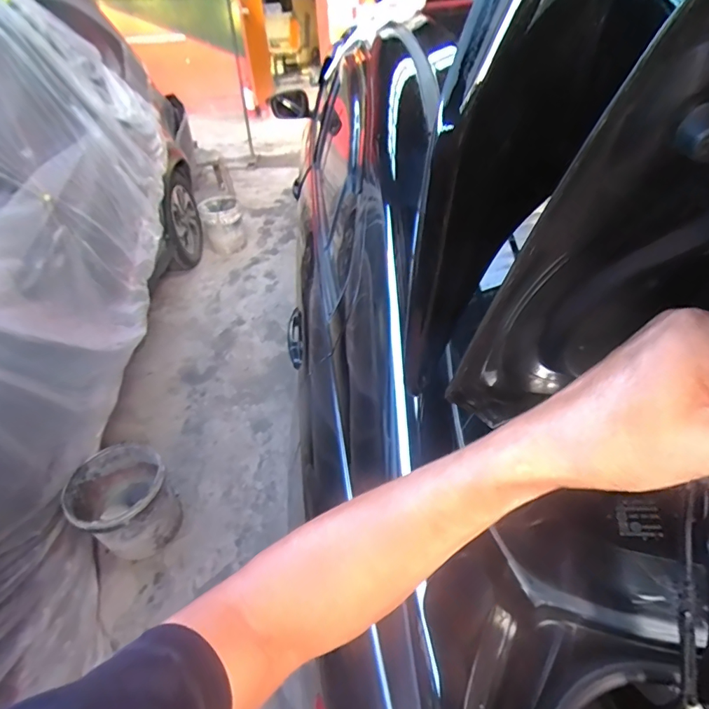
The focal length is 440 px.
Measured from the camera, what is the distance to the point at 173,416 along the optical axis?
1.883 meters

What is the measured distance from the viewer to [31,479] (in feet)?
4.073

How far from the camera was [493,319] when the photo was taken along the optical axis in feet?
0.858

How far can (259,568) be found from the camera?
311 mm

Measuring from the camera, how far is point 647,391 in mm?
195

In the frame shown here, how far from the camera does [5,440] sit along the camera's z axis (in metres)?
1.140

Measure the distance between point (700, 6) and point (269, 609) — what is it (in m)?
0.364

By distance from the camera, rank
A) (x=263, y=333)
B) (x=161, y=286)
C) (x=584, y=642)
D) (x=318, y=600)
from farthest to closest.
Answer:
(x=161, y=286) → (x=263, y=333) → (x=584, y=642) → (x=318, y=600)

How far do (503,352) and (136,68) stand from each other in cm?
278.6

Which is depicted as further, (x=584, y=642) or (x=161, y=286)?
(x=161, y=286)

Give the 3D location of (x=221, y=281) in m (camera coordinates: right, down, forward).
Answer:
(-0.809, -0.442, 2.657)

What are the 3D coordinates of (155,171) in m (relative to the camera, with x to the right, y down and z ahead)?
(-0.988, -0.908, 2.162)

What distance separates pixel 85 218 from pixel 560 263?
1.771 m

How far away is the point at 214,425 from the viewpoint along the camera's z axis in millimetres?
1843

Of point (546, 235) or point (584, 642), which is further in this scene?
point (584, 642)

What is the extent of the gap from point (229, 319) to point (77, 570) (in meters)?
1.384

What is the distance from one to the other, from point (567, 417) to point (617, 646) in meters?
0.293

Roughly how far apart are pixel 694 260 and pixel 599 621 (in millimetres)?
325

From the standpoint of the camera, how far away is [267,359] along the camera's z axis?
217.9 cm

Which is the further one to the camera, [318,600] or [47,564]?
[47,564]

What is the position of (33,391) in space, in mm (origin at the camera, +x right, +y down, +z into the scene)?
(-882, 101, 1201)

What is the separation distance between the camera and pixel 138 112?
216.6 centimetres

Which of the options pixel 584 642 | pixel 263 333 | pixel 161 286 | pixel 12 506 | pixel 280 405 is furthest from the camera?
pixel 161 286
